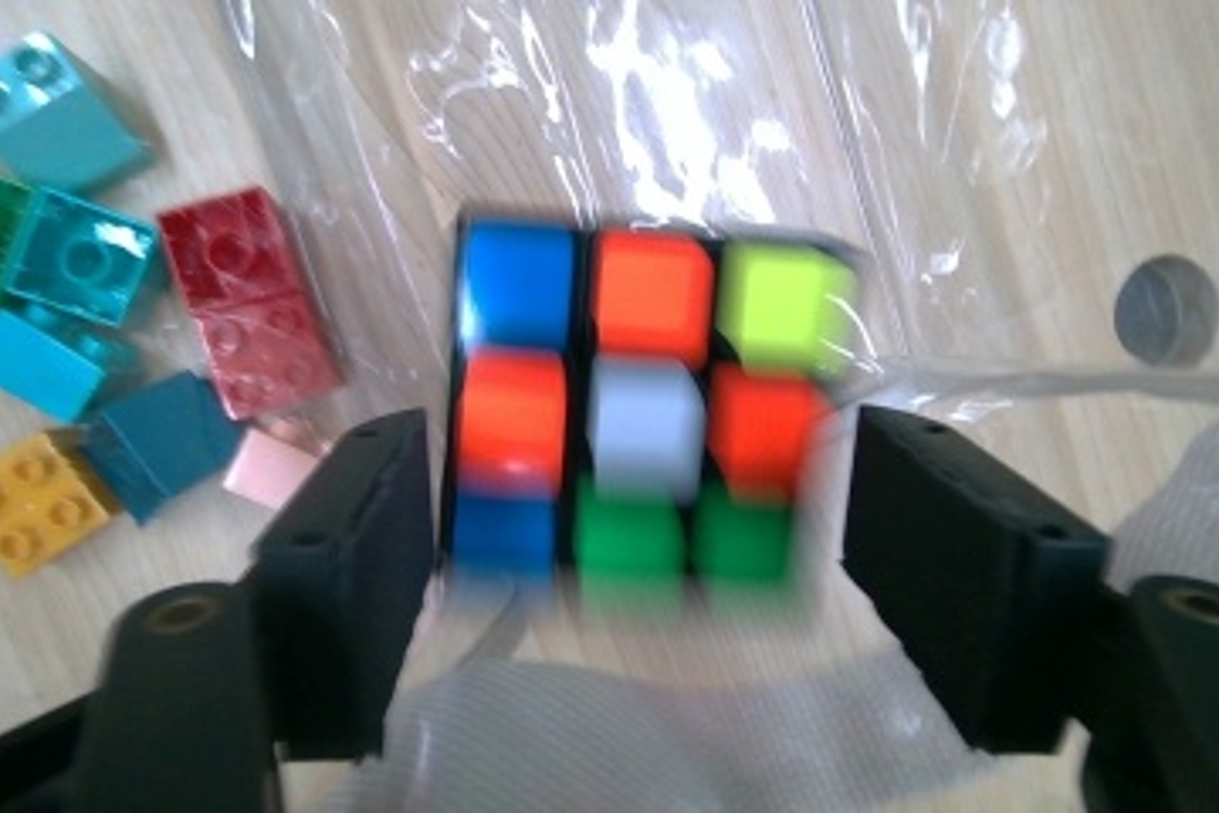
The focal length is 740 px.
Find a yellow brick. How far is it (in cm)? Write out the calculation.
Position in the image: (32, 499)
Endpoints: (2, 454), (63, 551)
Apparent size = sqrt((63 - 2)^2 + (551 - 454)^2) = 115 px
Real size ≈ 3.2 cm
Distance = focal length * real size / apparent size = 740 * 3.2 / 115 = 20.6 cm
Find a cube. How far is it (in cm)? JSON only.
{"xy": [32, 103], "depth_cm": 19.7}
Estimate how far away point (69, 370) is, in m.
0.20
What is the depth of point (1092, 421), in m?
0.29
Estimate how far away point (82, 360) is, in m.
0.20
